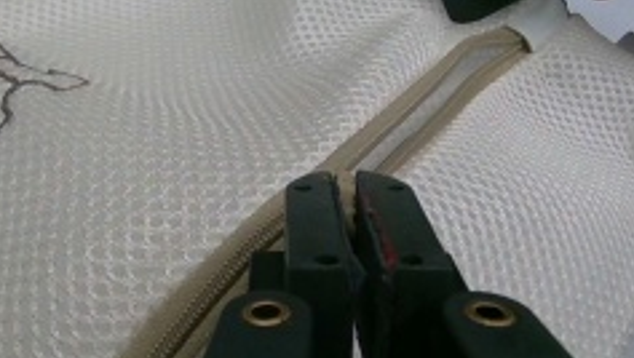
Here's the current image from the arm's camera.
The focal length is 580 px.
Could you check if the spot at column 501, row 212 is closer to the camera than 40 cm? (Y/N)

Y.

Depth ordering question: the spot at column 41, row 145 in front of the spot at column 418, row 297 relative to the camera? (Y/N)

N.

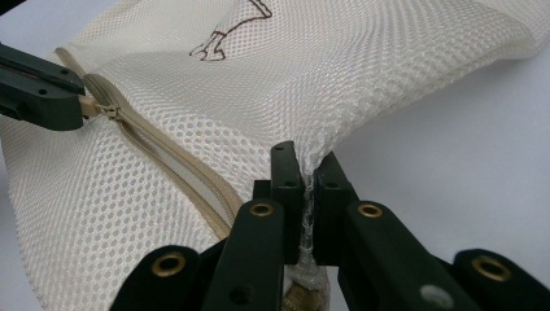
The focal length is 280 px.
Could you check if the slider at column 100, row 109 is closer to the camera than 7 cm? (Y/N)

N.

Depth ordering question: the spot at column 446, row 36 in front of the spot at column 162, row 92 relative to the camera? (Y/N)

Y.

